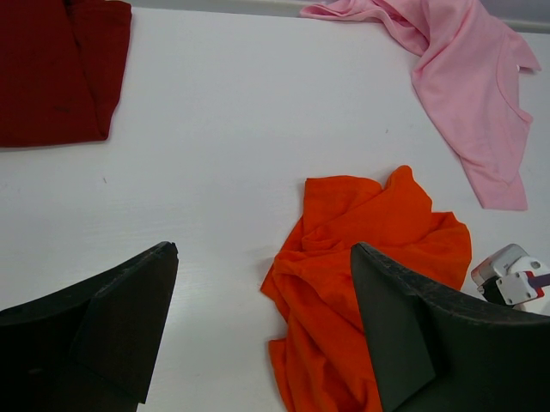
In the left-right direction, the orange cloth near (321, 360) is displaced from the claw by 47 millimeters to the right.
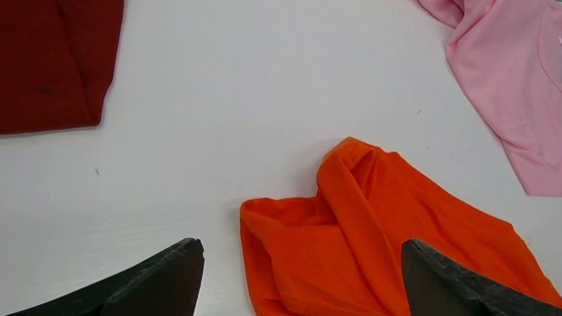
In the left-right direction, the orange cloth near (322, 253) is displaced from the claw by 10 millimeters to the right.
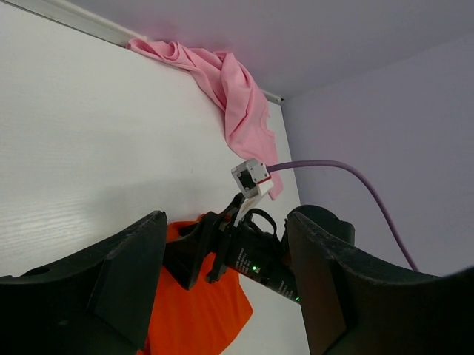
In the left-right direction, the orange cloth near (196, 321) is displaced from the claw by 54 millimeters to the left.
